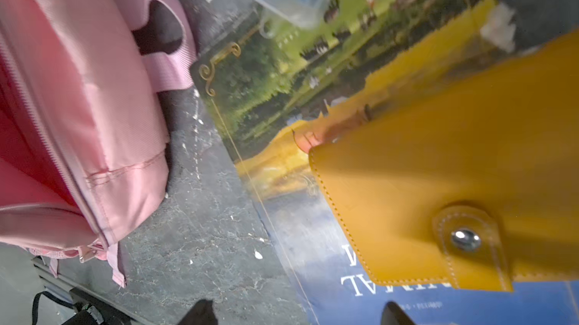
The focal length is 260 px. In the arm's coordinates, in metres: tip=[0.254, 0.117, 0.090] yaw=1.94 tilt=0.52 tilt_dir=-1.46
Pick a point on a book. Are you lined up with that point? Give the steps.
Book: pixel (291, 87)
Where the gripper would land: (340, 239)
Error right in the picture ~ -0.036 m
Error up in the picture ~ 0.070 m
Picture right, in the arm's axes = (cos(yaw), sin(yaw)) = (cos(1.94), sin(1.94)) = (-0.361, 0.933)
Picture up, in the arm's axes = (-sin(yaw), cos(yaw)) = (-0.933, -0.361)
Move = error right * picture right + error up * picture up = -0.036 * (-0.361, 0.933) + 0.070 * (-0.933, -0.361) = (-0.052, -0.059) m
Goal = tip + move = (0.254, 0.117) + (-0.052, -0.059) = (0.202, 0.058) m
Distance to move = sqrt((-0.052)**2 + (-0.059)**2) = 0.079 m
Lined up (within 0.02 m)? 0.079 >= 0.02, so no
